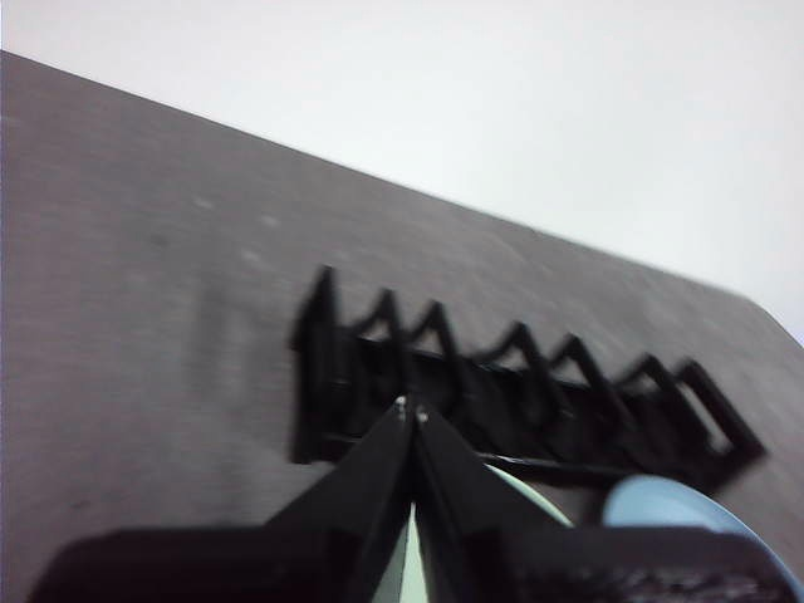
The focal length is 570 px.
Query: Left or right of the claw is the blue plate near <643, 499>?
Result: Right
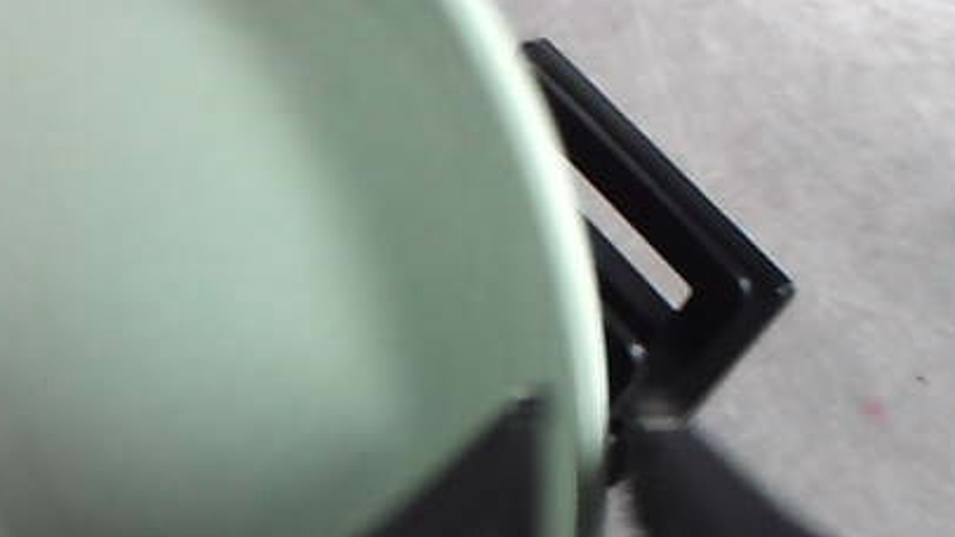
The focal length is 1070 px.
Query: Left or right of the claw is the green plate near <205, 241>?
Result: Left
